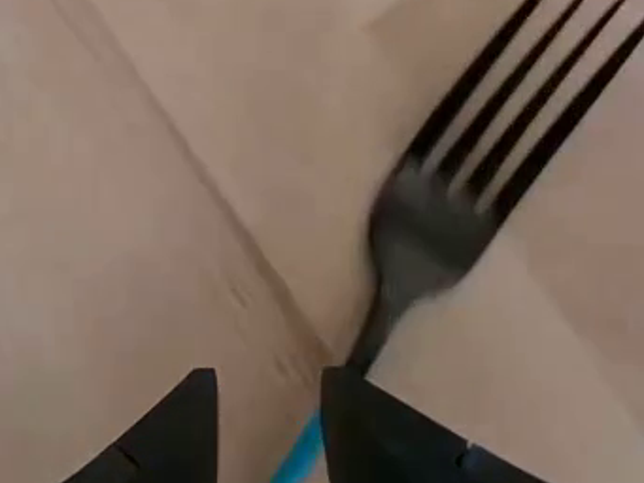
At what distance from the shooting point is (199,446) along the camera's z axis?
0.07 meters

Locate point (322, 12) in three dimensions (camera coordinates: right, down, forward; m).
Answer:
(-0.001, -0.049, 0.136)

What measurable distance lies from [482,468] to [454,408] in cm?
6.2

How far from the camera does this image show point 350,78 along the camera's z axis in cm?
13.6

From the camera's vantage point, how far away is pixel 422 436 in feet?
0.26

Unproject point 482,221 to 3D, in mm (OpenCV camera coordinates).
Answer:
(33, -4, 137)

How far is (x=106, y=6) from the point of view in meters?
0.13

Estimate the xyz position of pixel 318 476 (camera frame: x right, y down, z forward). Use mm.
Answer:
(-1, 49, 126)

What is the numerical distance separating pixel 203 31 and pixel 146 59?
1.4 centimetres

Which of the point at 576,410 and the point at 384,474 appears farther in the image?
the point at 576,410

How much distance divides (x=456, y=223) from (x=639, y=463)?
0.06m

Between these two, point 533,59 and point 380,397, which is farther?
point 533,59

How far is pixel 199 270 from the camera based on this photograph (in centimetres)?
12.6

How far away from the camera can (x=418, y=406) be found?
0.13 metres

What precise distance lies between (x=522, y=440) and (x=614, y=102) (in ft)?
0.25

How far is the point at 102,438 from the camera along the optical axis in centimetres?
11.9

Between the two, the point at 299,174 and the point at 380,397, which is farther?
the point at 299,174

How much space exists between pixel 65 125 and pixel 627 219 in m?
0.12

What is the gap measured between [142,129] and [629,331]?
11.2cm

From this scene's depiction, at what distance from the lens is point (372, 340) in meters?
0.13

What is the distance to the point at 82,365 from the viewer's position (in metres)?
0.12
